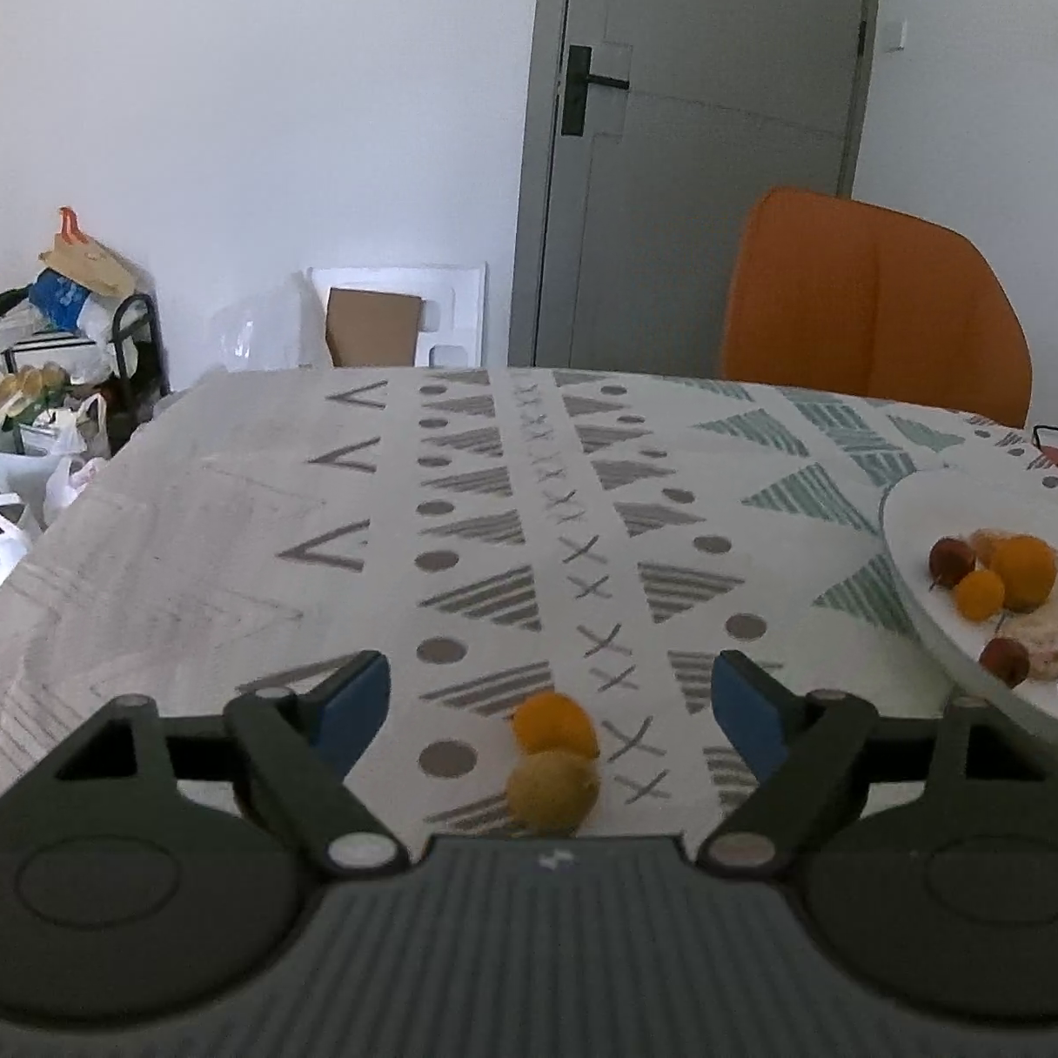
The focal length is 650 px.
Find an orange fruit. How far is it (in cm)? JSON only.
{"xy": [557, 724], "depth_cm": 19.7}
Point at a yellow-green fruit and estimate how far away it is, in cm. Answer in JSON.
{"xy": [552, 789], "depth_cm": 17.6}
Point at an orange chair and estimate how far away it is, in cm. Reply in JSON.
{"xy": [874, 311], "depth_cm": 73.7}
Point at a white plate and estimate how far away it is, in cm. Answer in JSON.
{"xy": [909, 519], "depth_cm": 29.6}
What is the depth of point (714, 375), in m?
1.767
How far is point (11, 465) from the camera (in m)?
1.175
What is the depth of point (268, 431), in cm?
37.4
